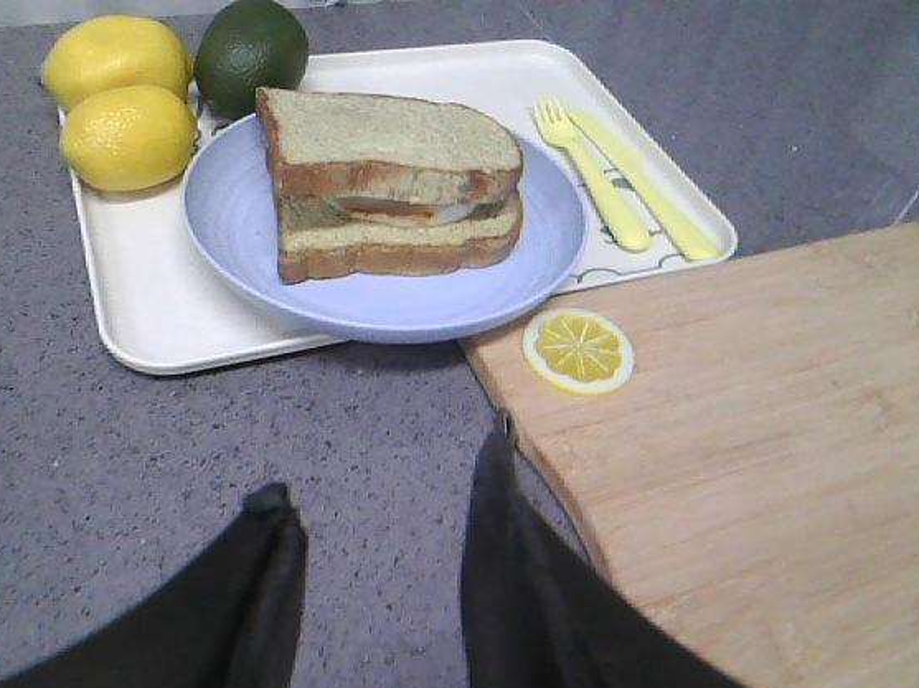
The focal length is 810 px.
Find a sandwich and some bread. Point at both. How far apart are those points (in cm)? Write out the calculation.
Sandwich: pixel (396, 185), depth ≈ 40.8 cm
Bread: pixel (324, 243), depth ≈ 42.4 cm
Difference in the image plane ≈ 4.7 cm
Depth difference = 42.4 − 40.8 = 1.6 cm
Total distance = √(difference in the image plane² + depth difference²) = √(4.7² + 1.6²) = 5.0 cm
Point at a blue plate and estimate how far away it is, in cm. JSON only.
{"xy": [228, 210], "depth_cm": 46.9}
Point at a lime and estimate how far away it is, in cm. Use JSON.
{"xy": [254, 42], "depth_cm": 50.4}
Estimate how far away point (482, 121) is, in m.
0.476
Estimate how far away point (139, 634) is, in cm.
7.6
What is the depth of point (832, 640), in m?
0.324
